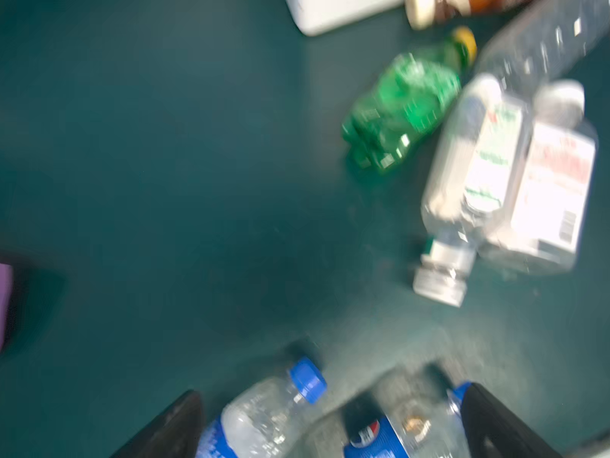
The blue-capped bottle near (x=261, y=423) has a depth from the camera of 18.3 centimetres.
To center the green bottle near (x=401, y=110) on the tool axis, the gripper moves 6.6 centimetres to the right and 8.7 centimetres up.
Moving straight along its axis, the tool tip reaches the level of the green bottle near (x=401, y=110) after 18.7 centimetres.
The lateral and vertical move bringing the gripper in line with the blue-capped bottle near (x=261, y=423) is 4.7 centimetres to the left and 9.9 centimetres down.
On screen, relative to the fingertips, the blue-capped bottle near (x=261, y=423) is lower.
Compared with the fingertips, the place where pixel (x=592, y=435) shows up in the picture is lower.
